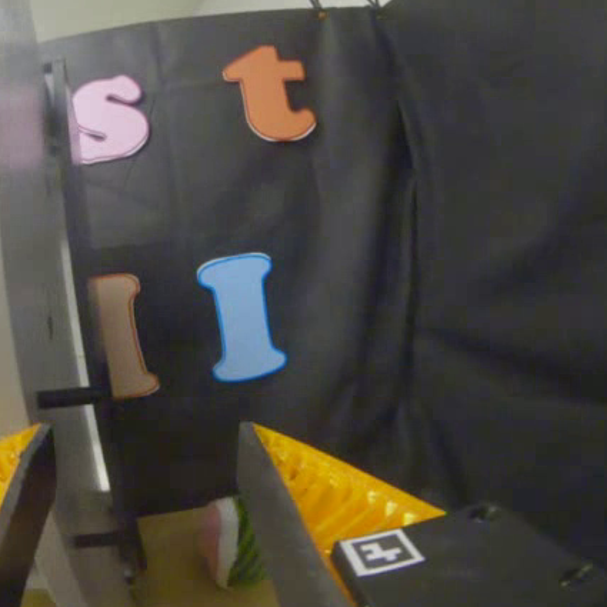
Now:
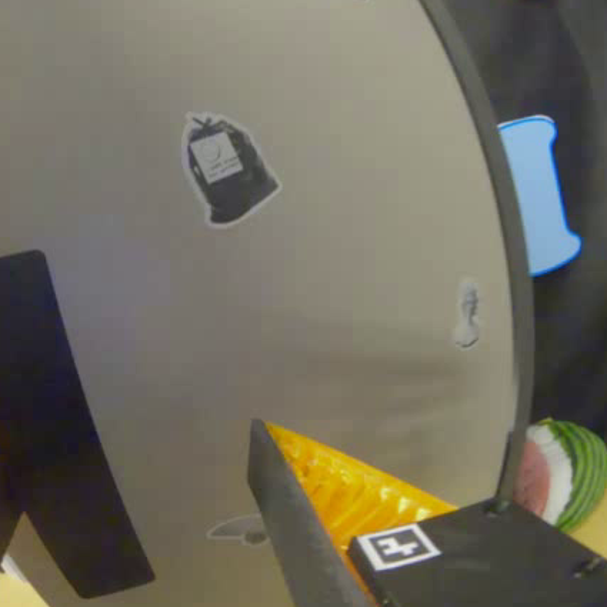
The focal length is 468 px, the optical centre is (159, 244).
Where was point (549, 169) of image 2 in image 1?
[258, 298]
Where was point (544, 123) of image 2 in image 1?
[260, 259]
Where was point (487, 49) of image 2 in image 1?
[218, 190]
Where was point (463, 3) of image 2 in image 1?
[210, 148]
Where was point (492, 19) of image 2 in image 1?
[232, 163]
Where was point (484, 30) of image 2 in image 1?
[221, 173]
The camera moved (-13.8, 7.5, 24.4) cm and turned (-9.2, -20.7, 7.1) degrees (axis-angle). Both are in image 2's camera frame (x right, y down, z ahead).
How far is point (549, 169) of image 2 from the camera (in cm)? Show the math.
Match in image 1: (258, 298)
Lens distortion: too large to triangulate
Depth ≈ 57.5 cm
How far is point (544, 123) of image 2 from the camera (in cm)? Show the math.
Match in image 1: (260, 259)
Lens distortion: too large to triangulate
Depth ≈ 56.5 cm
